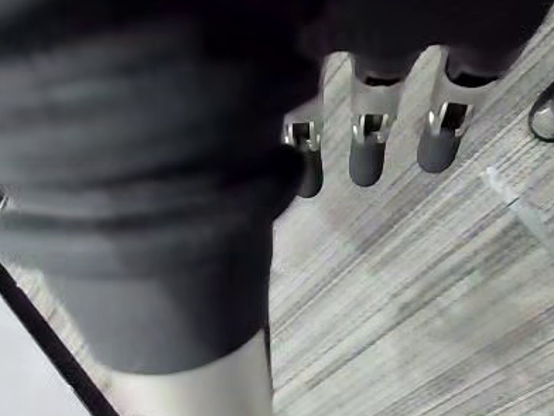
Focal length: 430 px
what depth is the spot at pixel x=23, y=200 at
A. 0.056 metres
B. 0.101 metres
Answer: A. 0.056 metres
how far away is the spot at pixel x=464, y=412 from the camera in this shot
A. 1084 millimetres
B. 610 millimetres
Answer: B. 610 millimetres
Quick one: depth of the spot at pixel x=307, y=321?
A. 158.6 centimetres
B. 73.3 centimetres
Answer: B. 73.3 centimetres
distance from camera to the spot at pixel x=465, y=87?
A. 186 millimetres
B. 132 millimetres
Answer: B. 132 millimetres
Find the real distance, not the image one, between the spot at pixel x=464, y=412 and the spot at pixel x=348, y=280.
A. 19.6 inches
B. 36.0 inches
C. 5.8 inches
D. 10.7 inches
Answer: D. 10.7 inches
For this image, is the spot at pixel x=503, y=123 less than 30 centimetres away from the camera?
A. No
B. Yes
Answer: A. No
